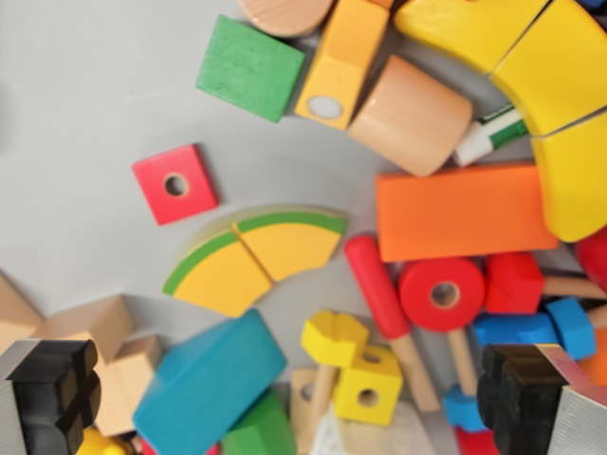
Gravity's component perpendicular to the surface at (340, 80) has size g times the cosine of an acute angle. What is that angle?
51 deg.
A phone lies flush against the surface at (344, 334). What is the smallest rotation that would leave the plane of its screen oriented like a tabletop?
88 deg.
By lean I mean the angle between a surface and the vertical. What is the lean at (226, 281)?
79 deg.
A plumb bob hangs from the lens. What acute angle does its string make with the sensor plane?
73 deg.
